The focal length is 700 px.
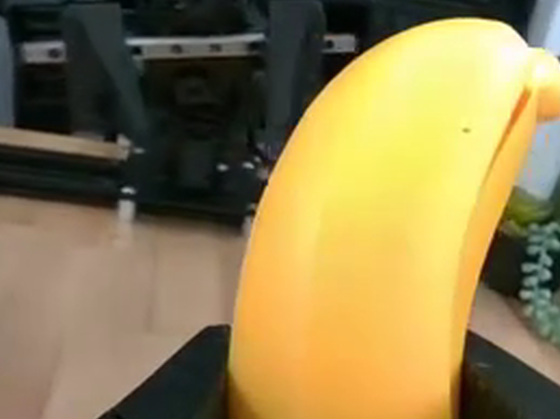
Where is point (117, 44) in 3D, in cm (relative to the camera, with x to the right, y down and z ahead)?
(-7.7, -7.8, 33.4)

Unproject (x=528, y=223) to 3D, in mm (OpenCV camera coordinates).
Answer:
(195, 11, 552)

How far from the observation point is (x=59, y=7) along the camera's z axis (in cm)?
34.0

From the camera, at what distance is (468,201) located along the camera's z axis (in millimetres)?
86

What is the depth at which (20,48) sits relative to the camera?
0.348m

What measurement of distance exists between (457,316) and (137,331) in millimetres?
364

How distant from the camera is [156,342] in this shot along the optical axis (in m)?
0.421

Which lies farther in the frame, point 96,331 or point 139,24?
point 96,331

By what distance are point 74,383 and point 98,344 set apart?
0.126 ft

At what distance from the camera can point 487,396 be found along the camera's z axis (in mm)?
81

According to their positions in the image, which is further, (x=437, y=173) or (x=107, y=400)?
(x=107, y=400)

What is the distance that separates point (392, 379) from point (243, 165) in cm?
55.5

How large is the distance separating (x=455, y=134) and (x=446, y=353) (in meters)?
0.027

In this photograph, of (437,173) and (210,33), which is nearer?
(437,173)

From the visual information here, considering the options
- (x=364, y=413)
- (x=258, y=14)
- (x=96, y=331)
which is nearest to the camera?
(x=364, y=413)

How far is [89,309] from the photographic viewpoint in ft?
1.444

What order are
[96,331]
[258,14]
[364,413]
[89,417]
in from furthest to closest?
[96,331]
[258,14]
[89,417]
[364,413]

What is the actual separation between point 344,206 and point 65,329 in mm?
365

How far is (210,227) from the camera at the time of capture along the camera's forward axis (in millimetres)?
592

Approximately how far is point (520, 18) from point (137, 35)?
3.381 metres

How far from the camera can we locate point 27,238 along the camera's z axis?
511 mm

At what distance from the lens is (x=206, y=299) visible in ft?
1.573

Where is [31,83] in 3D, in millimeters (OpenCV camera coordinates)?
(-127, -64, 358)
